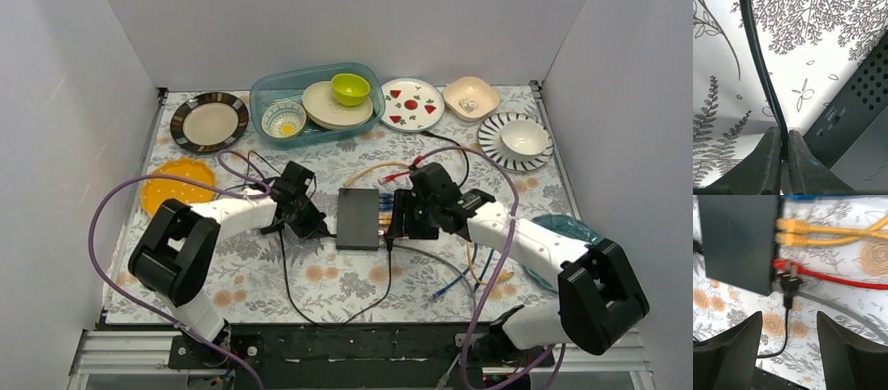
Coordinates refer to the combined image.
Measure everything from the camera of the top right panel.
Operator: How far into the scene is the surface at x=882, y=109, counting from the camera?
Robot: Approximately 0.141 metres
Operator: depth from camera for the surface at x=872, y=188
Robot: Approximately 0.201 metres
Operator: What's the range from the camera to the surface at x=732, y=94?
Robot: Approximately 0.126 metres
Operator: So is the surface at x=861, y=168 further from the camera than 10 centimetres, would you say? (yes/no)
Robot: Yes
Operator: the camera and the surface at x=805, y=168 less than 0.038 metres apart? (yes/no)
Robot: No
